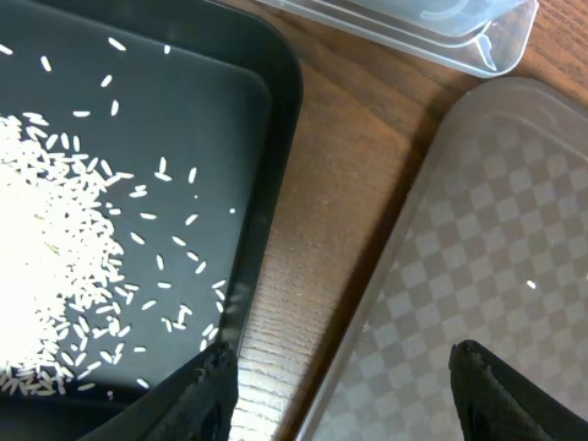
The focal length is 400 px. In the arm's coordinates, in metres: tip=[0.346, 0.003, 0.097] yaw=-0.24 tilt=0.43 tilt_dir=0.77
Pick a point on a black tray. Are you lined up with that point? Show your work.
Black tray: pixel (208, 97)
Where the gripper would land: (288, 268)
Gap right in the picture ≈ -0.036 m
Gap up in the picture ≈ 0.081 m
Picture right, in the arm's axes = (cos(yaw), sin(yaw)) = (cos(-0.24), sin(-0.24)) = (0.971, -0.238)
Picture up, in the arm's axes = (-sin(yaw), cos(yaw)) = (0.238, 0.971)
Move = gap right × picture right + gap up × picture up = -0.036 × (0.971, -0.238) + 0.081 × (0.238, 0.971) = (-0.016, 0.087) m
Target = tip + move = (0.346, 0.003) + (-0.016, 0.087) = (0.330, 0.090) m
Distance to move = √((-0.016)² + 0.087²) = 0.088 m
Lined up (within 0.02 m)? 0.088 ≥ 0.02, so no
